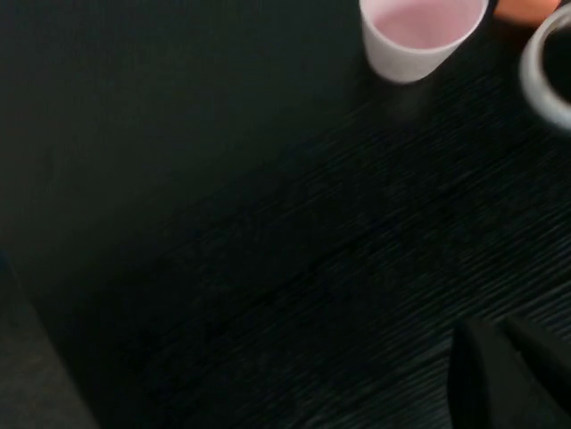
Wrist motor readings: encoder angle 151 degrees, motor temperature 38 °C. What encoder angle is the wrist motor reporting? 151 degrees
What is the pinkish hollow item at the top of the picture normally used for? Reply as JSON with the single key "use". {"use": "holding drinks"}
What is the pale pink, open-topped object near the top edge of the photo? It is a small pale pink cup.
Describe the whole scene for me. A dark, faintly streaked surface fills most of the view. Near the top right are a pale pink cup, part of an orange object and a white round rim with a dark middle. A dark shape, probably part of the gripper, shows at the lower right.
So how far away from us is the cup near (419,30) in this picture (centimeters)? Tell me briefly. Approximately 42.1 cm.
